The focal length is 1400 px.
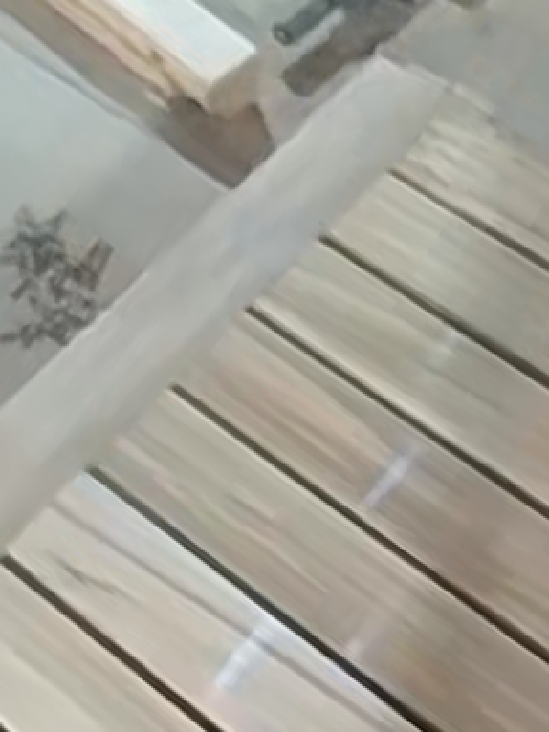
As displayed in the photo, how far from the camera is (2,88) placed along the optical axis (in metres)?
0.941

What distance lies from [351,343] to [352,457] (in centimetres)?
5.6

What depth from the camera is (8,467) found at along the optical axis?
56.4 centimetres

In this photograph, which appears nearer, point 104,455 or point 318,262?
point 104,455

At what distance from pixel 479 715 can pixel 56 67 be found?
0.598m

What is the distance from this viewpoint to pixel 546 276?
0.631 metres

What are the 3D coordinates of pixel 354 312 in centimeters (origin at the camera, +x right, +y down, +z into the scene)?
(3.5, -2.3, 61.6)

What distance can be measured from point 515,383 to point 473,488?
5.3 centimetres

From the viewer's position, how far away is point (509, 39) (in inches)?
40.24

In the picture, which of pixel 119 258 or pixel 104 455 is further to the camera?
pixel 119 258

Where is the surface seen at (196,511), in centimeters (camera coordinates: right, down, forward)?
(-3.2, 5.9, 56.1)

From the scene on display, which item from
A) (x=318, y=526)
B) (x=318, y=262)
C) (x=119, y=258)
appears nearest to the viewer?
(x=318, y=526)

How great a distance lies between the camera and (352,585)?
54.8 cm

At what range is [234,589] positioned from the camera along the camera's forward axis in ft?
1.790

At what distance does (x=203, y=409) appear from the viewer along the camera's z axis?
0.586 m

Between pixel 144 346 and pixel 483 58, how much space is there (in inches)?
19.37

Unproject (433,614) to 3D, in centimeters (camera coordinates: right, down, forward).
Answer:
(6.1, 9.6, 54.2)

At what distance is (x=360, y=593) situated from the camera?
0.546 m

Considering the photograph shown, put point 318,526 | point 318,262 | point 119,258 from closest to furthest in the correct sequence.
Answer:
1. point 318,526
2. point 318,262
3. point 119,258

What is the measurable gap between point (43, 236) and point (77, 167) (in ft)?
0.231

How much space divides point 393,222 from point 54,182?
0.338 m

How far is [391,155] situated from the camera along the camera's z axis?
2.183 feet
